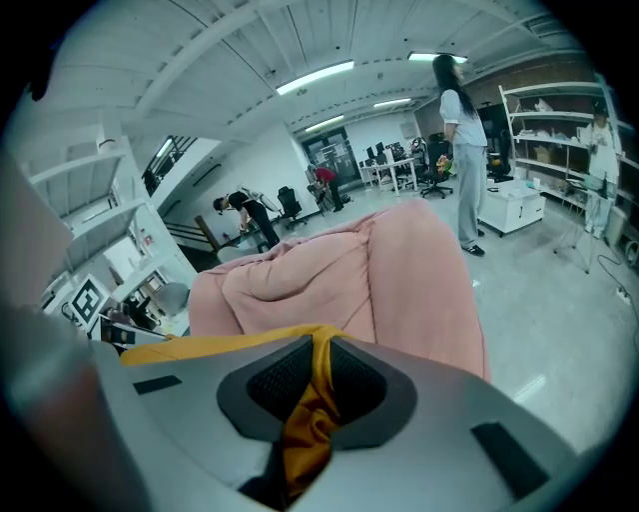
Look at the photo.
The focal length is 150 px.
Relative to the camera, is the spot at pixel (413, 176) nearer than the spot at pixel (236, 317)? (yes/no)
no

How far is the spot at pixel (272, 197) from me, looking through this camera (m)?
4.05

Depth to the spot at pixel (299, 169), please. Give it in m.
3.73

What is the depth value of the spot at pixel (437, 180) (m)?
2.19

